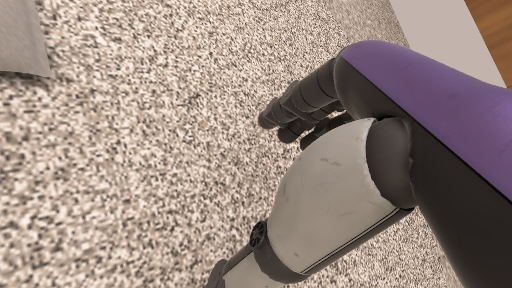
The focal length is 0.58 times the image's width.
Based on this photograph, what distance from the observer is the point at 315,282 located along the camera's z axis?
64.1 centimetres

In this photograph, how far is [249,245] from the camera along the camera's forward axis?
0.172 meters

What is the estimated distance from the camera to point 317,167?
0.134m

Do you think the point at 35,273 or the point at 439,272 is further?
the point at 439,272

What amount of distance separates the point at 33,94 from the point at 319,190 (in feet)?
1.489

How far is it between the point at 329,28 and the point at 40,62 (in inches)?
36.39

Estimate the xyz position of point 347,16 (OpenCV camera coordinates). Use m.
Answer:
(0.372, -0.518, 1.237)

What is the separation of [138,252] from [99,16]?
1.315 ft

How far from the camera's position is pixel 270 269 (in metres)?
0.162

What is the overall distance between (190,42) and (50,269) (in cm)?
47.0

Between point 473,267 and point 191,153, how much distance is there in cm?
50.1

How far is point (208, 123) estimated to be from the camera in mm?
601

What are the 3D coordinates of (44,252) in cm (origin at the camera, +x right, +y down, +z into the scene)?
(-25.9, 13.3, 37.3)

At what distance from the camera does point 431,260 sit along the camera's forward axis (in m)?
0.999

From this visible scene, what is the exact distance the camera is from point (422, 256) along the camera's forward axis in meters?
0.970

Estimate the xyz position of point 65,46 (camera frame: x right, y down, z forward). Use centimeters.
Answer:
(-29.6, -15.2, 47.3)

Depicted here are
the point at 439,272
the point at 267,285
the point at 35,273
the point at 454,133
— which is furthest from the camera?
the point at 439,272

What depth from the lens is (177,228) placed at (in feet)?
1.607

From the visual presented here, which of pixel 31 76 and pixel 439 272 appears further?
pixel 439 272

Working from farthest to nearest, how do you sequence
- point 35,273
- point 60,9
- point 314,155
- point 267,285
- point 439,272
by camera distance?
1. point 439,272
2. point 60,9
3. point 35,273
4. point 267,285
5. point 314,155

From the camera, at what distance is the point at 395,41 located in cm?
152.5

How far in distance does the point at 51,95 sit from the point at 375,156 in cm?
47.1

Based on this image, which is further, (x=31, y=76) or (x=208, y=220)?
(x=208, y=220)
